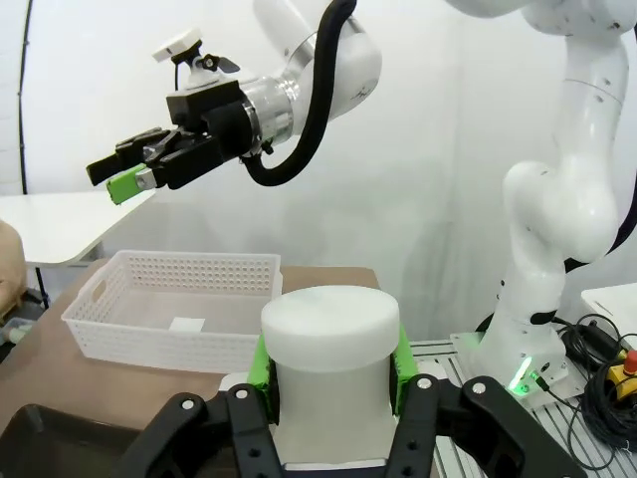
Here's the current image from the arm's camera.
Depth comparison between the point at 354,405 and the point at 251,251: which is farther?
The point at 251,251.

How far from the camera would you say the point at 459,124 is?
1302 mm.

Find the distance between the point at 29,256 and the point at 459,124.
1504 mm.

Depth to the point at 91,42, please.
1134 mm.

